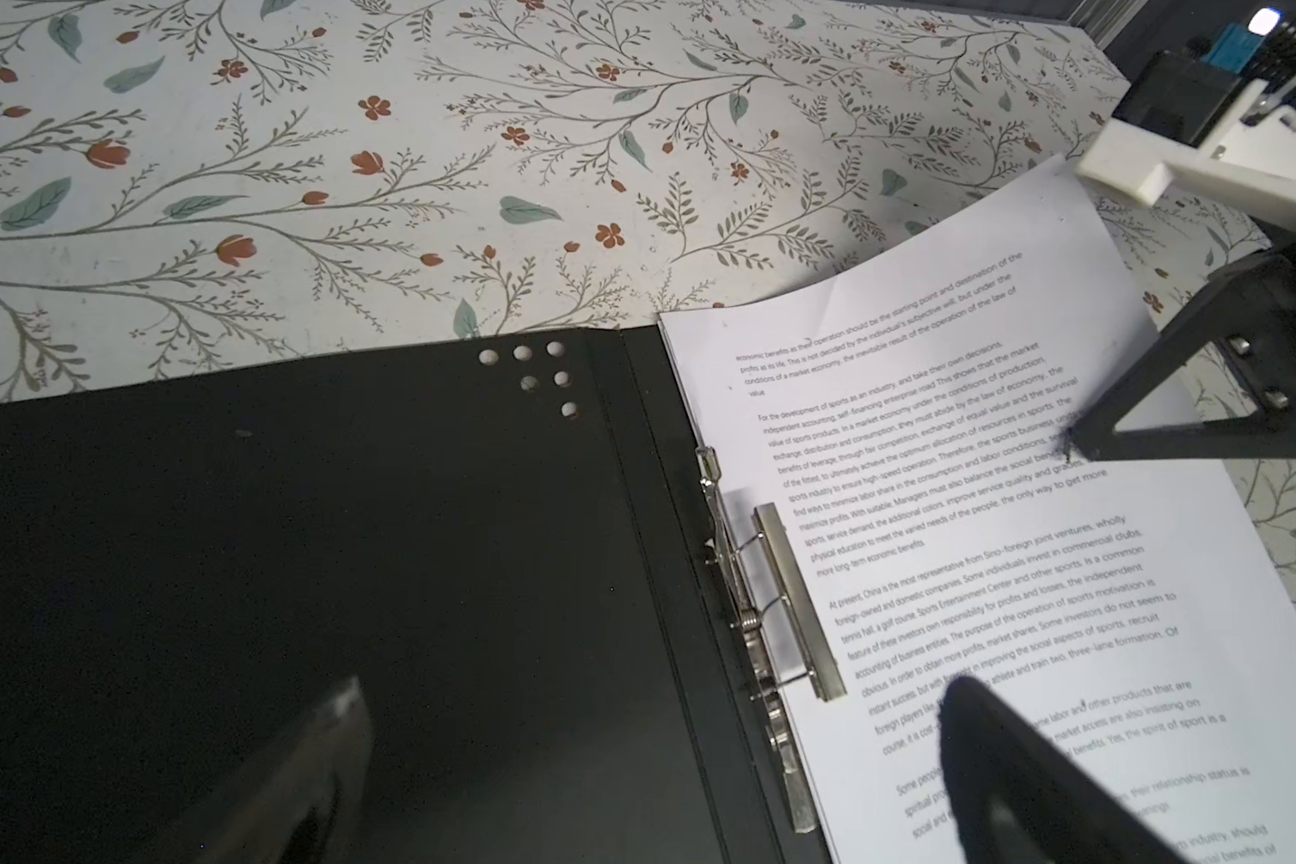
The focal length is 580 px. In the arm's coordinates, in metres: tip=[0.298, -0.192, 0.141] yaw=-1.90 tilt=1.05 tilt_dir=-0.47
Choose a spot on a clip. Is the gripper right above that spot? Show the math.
Clip: pixel (793, 597)
Spot straight below the gripper: (561, 748)
Gap right in the image: about 0.081 m
Gap up in the image: about 0.046 m
Image right, in the arm's axes = (cos(yaw), sin(yaw)) = (cos(-1.90), sin(-1.90)) = (-0.323, -0.946)
Image up, in the arm's axes = (-sin(yaw), cos(yaw)) = (0.946, -0.323)
Move = gap right * image right + gap up * image up = 0.081 * (-0.323, -0.946) + 0.046 * (0.946, -0.323) = (0.017, -0.091) m
Target = tip + move = (0.298, -0.192) + (0.017, -0.091) = (0.315, -0.283) m
Length of the move = sqrt(0.017^2 + (-0.091)^2) = 0.093 m
Lined up (within 0.02 m)? 0.093 >= 0.02, so no
